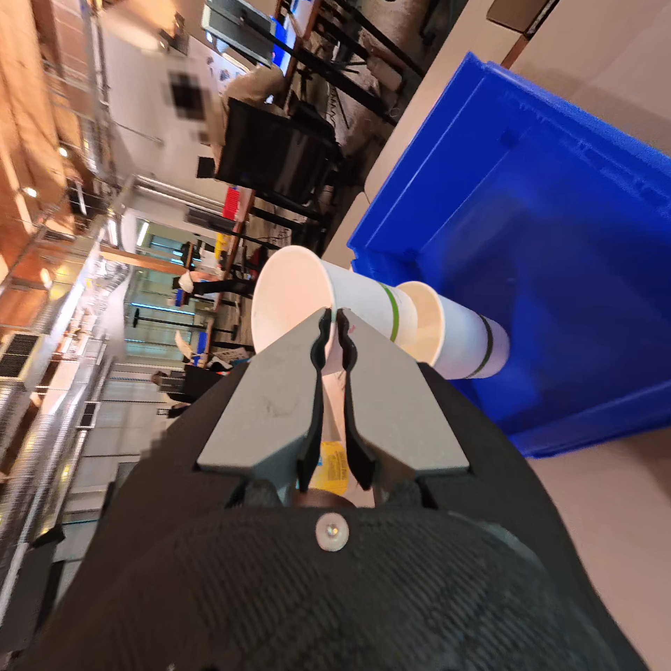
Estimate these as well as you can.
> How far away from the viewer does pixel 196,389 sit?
79.5 inches.
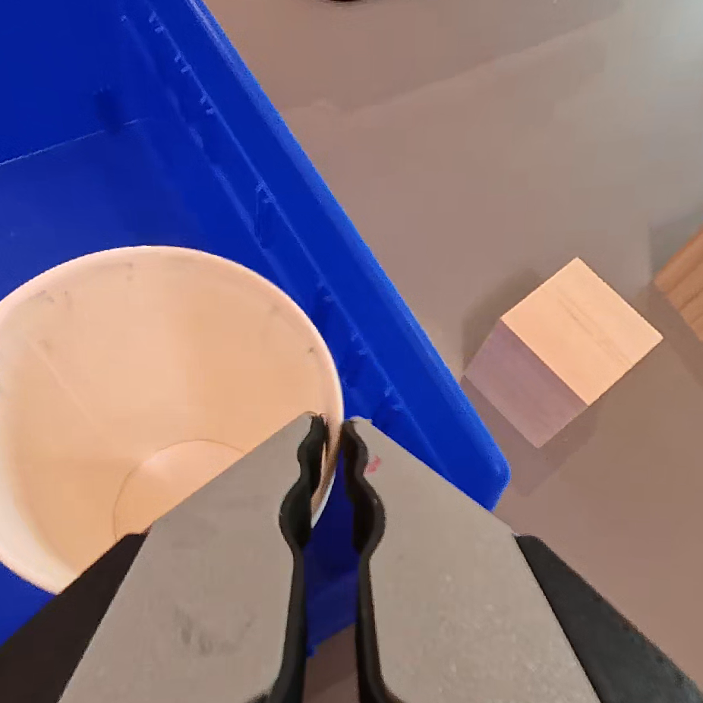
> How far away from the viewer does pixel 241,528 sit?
3.6 inches.
